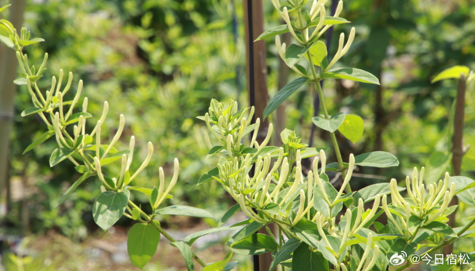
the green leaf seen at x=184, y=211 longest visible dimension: 48 millimetres
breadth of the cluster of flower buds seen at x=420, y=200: 54 millimetres
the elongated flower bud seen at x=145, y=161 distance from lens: 488 millimetres
